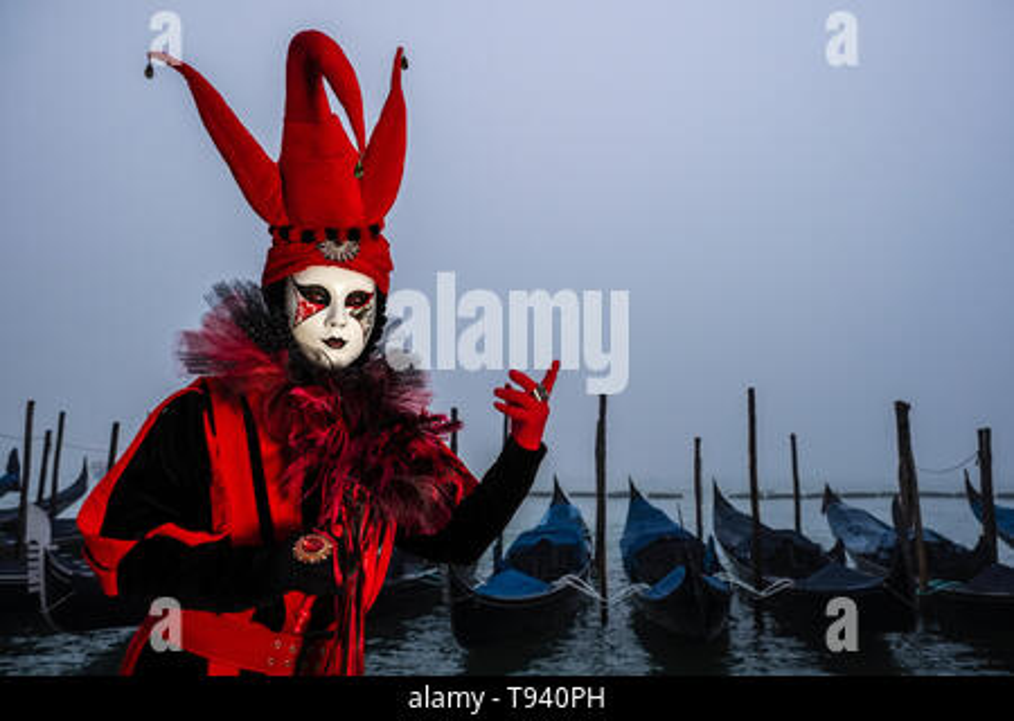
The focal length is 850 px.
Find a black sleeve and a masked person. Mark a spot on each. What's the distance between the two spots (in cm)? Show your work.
Black sleeve: at (190, 510), depth ≈ 158.7 cm
Masked person: at (296, 415), depth ≈ 166.0 cm
Offset across the image ≈ 24.9 cm
Depth offset = 166.0 - 158.7 = 7.3 cm
Total distance = √(offset across the image² + depth offset²) = √(24.9² + 7.3²) = 25.9 cm
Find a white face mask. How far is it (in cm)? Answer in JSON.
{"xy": [330, 314], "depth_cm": 180.1}
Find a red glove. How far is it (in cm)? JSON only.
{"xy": [528, 406], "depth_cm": 177.7}
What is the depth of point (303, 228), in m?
1.81
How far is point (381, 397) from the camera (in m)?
1.78
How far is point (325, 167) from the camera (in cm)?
183.8
